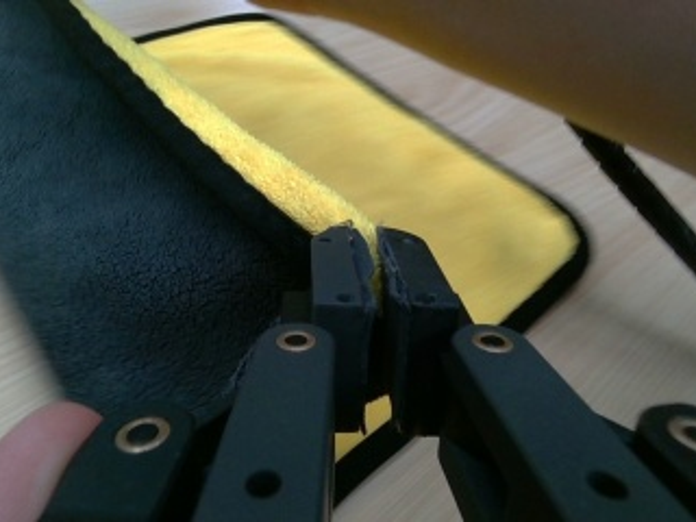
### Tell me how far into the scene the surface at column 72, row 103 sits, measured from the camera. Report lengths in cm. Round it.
25

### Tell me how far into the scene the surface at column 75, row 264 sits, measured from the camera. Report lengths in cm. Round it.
19

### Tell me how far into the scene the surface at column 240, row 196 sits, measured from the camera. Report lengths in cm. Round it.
21

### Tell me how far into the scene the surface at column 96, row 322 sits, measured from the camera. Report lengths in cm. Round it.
17

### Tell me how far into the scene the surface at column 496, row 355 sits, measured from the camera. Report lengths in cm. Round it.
7

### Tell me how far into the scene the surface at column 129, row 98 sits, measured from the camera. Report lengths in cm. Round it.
24

